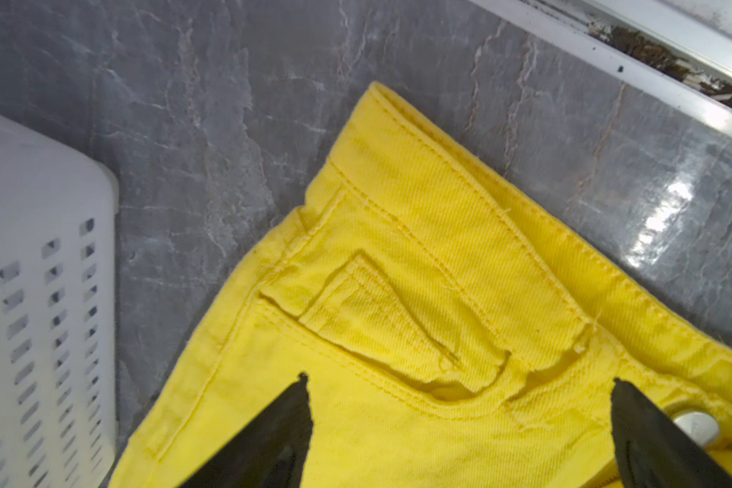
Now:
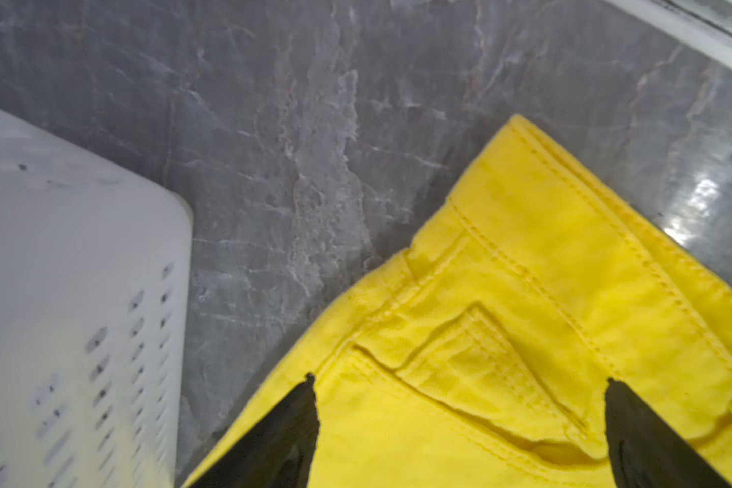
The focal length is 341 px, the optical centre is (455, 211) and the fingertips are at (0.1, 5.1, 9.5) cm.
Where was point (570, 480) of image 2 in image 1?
[457, 415]
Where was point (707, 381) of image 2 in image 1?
[553, 319]
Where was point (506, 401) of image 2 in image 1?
[389, 339]
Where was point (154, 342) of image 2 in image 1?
[77, 294]
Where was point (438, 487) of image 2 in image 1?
[354, 434]
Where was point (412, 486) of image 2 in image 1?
[330, 434]
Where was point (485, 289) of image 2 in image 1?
[363, 236]
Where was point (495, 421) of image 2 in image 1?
[391, 364]
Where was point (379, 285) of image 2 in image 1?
[277, 237]
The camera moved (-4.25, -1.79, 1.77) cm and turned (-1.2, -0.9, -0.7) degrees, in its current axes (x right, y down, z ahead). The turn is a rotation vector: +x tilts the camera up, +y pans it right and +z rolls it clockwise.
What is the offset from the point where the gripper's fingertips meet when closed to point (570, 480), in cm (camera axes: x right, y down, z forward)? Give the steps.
Match in image 1: (457, 415)
Lens distortion: small
With the camera's turn undone = (457, 415) rotated by (1.2, 0.9, 0.7) degrees = (460, 405)
Disparity in x = 460 − 570 = -110 px
Pixels from centre = 460 − 455 = 5 px
Depth = (focal length × move right − pixels from centre × move ahead) / disparity = (341 × (-4.25) − 5 × 1.77) / (-110) = (-1449.25 − 8.85) / (-110) = -1458.1 / (-110) = 13.3 cm
Right of the camera ≈ 4.5 cm
Down from the camera ≈ 9.8 cm
Offset = (right, down, depth) − fingertips = (4.5, 9.8, 13.3) − (0.1, 5.1, 9.5) = (4.4, 4.7, 3.8) cm
Is that point where the fingertips would close? no
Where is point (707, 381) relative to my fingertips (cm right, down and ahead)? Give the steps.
Match in image 1: (553, 319)
Lens distortion: small
With the camera's turn undone = (553, 319) rotated by (1.2, 0.9, 0.7) degrees = (557, 313)
Disparity in x = 557 − 707 = -150 px
Pixels from centre = 557 − 455 = 102 px
Depth = (focal length × move right − pixels from centre × move ahead) / disparity = (341 × (-4.25) − 102 × 1.77) / (-150) = (-1449.25 − 180.54) / (-150) = -1629.79 / (-150) = 10.9 cm
Right of the camera ≈ 8.1 cm
Down from the camera ≈ 5.1 cm
Offset = (right, down, depth) − fingertips = (8.1, 5.1, 10.9) − (0.1, 5.1, 9.5) = (8.0, 0.0, 1.4) cm
Is that point where the fingertips would close? no
